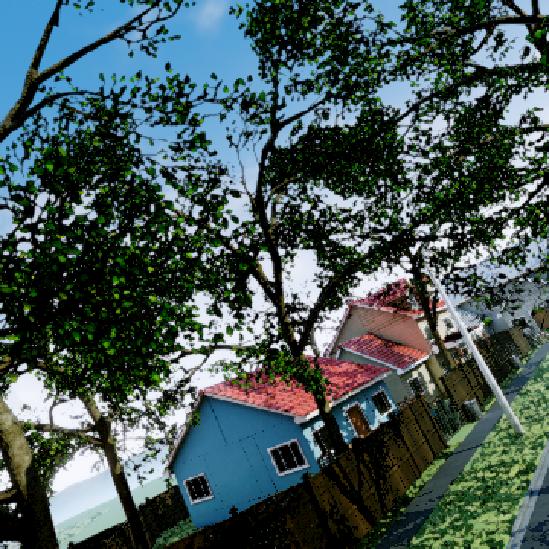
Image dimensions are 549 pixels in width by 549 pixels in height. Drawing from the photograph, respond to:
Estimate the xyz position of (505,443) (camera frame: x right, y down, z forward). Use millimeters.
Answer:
(8814, 6565, 19382)

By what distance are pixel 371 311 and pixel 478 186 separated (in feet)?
82.4

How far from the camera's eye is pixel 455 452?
69.2 feet

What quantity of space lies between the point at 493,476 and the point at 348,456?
15.2 ft

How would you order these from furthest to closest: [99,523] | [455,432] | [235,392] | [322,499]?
1. [99,523]
2. [235,392]
3. [455,432]
4. [322,499]

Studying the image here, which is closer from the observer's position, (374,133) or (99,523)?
(374,133)

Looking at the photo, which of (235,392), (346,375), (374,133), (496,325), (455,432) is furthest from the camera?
(496,325)

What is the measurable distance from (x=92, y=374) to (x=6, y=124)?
7.94 m

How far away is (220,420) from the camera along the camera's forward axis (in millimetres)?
25863

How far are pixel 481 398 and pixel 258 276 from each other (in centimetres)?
1724

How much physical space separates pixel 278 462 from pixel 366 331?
18.6 metres

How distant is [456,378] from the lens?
2741 cm

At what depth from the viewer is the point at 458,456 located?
20.2 m

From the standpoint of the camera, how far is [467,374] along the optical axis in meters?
29.0

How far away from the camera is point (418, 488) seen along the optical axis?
18168 mm

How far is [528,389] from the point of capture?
1087 inches

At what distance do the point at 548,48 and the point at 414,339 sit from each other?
34.1 metres

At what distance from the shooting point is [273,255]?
18.8 m

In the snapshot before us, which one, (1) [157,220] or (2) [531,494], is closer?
(1) [157,220]

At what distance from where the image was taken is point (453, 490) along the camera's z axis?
16.4m

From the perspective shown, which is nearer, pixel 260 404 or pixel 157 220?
pixel 157 220

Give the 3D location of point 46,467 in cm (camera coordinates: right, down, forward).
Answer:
(-916, 775, 1850)

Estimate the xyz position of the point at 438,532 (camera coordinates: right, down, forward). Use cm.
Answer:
(447, 718, 1362)
